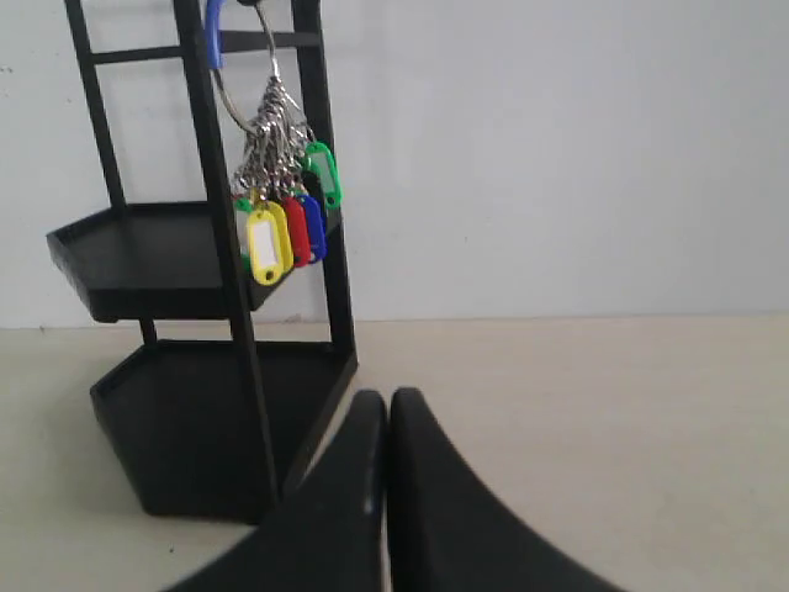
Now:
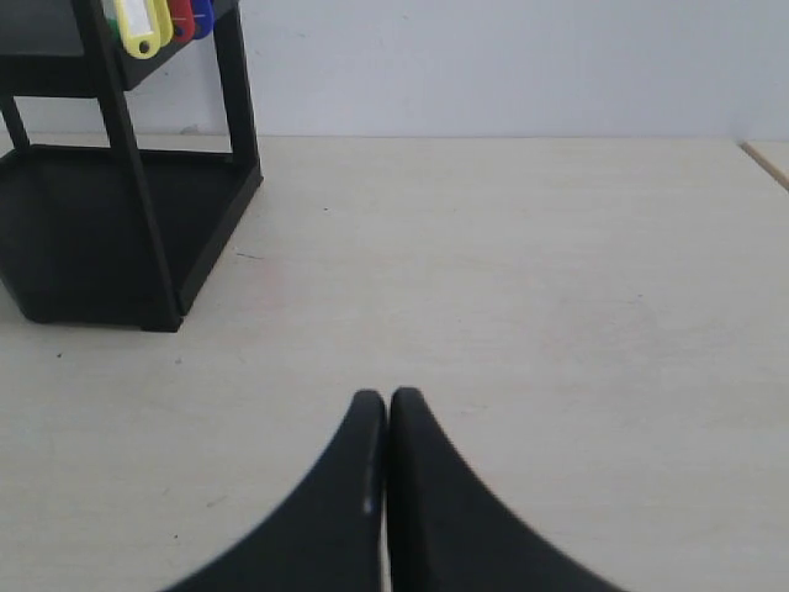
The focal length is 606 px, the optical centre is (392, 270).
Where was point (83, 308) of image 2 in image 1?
[195, 501]
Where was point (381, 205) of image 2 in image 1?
[471, 391]
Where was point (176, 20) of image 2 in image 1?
[296, 250]
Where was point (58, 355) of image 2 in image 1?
[171, 550]
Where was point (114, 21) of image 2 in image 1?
[246, 256]
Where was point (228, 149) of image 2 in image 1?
[328, 338]
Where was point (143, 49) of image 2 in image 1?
[268, 277]
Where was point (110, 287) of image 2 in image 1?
[220, 480]
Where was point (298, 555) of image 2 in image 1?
on the gripper
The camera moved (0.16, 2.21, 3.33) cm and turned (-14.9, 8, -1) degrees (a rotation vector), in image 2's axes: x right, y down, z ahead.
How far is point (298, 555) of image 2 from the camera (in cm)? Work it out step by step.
In image 1: it moves with the camera, so can't triangulate
Estimated depth ~ 6.4 cm
